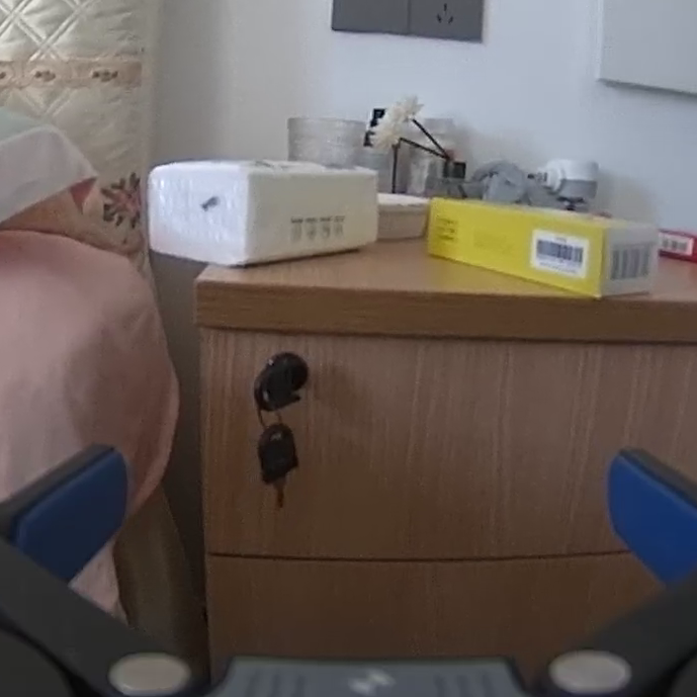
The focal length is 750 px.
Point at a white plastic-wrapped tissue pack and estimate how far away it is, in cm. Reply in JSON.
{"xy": [216, 211], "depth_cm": 43.6}
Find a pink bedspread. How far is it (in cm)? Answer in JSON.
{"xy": [25, 353], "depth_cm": 37.8}
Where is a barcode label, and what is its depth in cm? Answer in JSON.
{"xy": [553, 252], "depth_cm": 43.0}
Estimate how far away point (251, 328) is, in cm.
39.6
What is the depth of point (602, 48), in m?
0.832
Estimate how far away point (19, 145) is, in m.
0.473
